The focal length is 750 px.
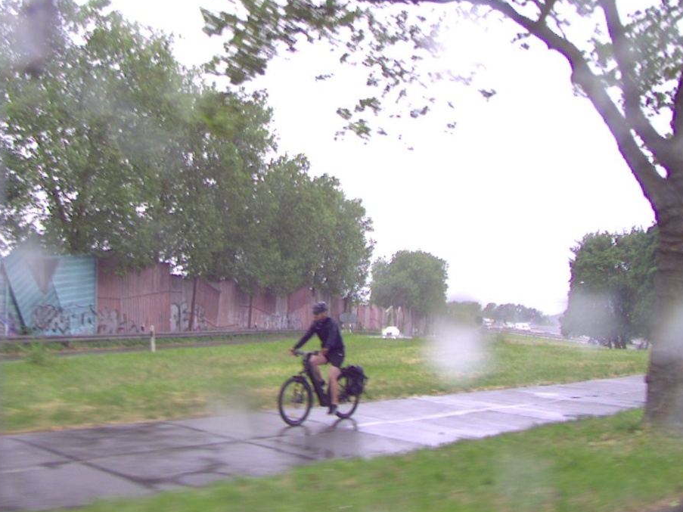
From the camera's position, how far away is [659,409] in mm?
10395

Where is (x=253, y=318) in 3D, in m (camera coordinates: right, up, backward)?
(-7.55, -5.05, -63.66)

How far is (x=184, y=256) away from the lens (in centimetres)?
4897

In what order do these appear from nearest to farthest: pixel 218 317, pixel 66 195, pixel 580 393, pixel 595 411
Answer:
1. pixel 595 411
2. pixel 580 393
3. pixel 66 195
4. pixel 218 317

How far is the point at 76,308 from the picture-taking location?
1495 inches

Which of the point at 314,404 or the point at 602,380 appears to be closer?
the point at 314,404

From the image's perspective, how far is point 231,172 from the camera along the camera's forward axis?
48877mm

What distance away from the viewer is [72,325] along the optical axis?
1477 inches

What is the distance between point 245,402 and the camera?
12.8 metres

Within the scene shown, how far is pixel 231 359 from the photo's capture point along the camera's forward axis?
26779mm

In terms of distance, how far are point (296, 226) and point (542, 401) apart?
52.6 metres

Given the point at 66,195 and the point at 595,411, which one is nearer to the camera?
the point at 595,411

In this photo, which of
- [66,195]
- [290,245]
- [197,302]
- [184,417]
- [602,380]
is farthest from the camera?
[290,245]

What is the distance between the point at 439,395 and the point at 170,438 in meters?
7.64

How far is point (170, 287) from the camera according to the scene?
4841 cm

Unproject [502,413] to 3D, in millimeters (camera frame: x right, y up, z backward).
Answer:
(2718, -2618, -13313)

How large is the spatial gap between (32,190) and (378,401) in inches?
1003

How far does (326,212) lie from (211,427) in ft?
222

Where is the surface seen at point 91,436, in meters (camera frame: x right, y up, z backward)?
(-3.11, -2.15, -8.89)

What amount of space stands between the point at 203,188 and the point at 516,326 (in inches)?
857

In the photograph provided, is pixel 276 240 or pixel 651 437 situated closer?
pixel 651 437

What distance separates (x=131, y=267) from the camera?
142 ft

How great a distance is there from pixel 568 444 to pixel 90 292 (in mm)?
33995
